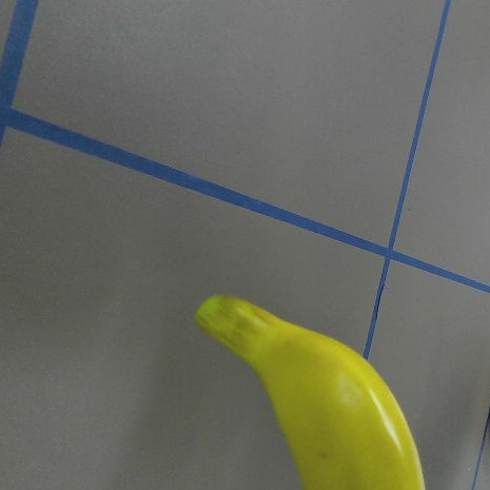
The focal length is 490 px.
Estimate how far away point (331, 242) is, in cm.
47.6
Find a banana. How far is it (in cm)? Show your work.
Position in the image: (343, 422)
Edges: (280, 424), (372, 368)
Size in the image = √((372 − 280)² + (424 − 368)²) = 108 px
Actual size ≈ 4.5 cm
Depth = focal length × actual size ÷ size in the image = 490 × 4.5 ÷ 108 = 20.4 cm
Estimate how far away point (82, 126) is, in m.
0.296
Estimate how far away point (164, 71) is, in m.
0.330
